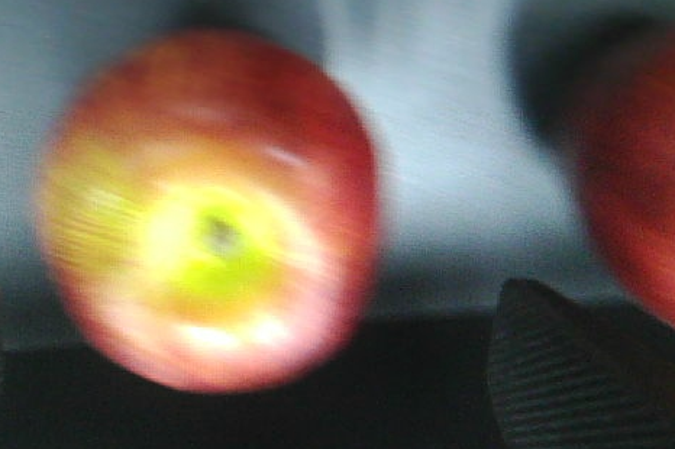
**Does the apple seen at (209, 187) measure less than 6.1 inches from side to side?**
Yes.

